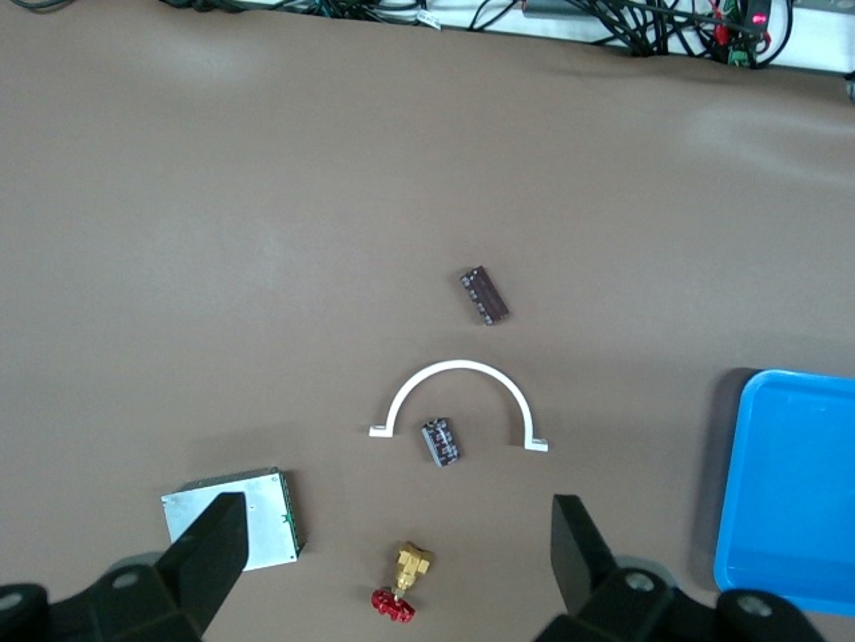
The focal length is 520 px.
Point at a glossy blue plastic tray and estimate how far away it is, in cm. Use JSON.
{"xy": [788, 515], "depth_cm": 60.0}
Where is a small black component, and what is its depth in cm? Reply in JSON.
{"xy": [476, 281], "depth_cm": 56.7}
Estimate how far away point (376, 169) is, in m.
0.584
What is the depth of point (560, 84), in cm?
58.5
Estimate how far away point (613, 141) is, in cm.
58.8
